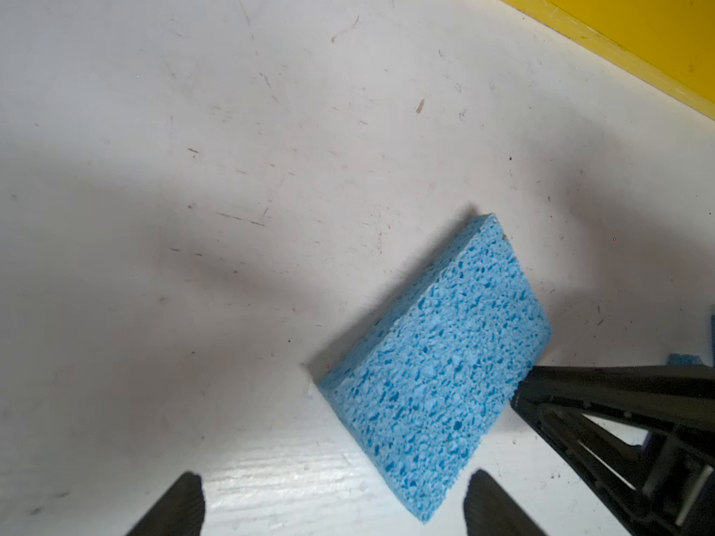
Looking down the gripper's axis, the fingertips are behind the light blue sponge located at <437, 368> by 6.6 centimetres.
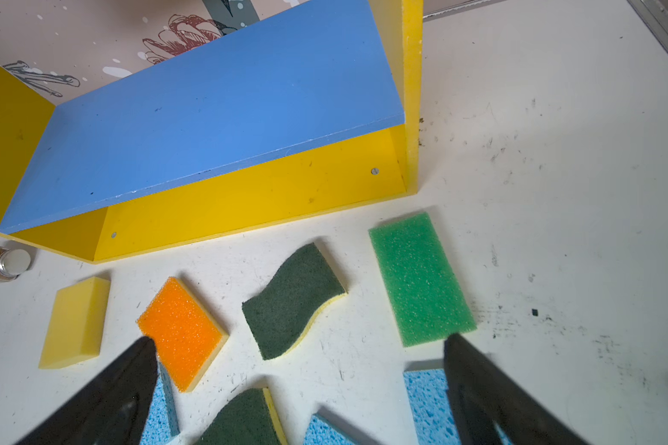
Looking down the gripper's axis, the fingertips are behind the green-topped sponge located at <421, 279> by 15.7 centimetres.
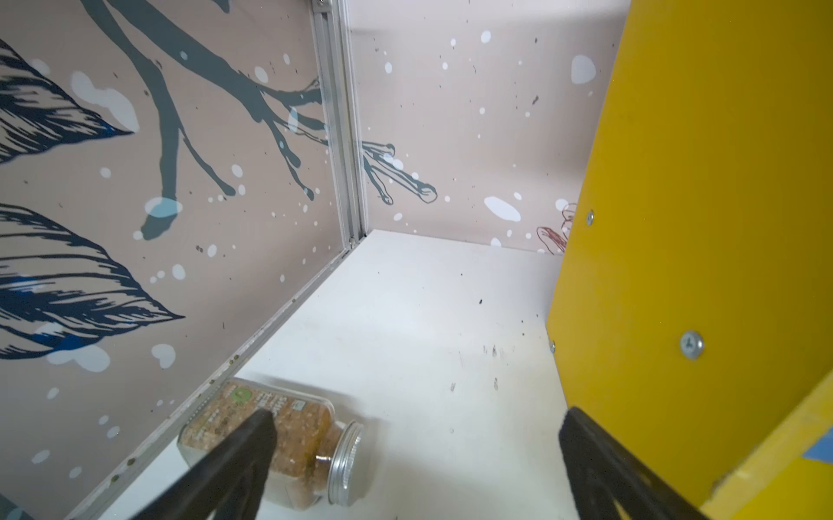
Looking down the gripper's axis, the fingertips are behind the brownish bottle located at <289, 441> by 5.2 centimetres.
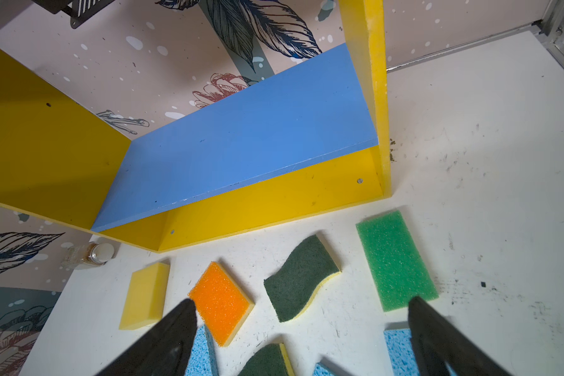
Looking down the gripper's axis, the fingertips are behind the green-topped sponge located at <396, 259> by 15.2 centimetres.
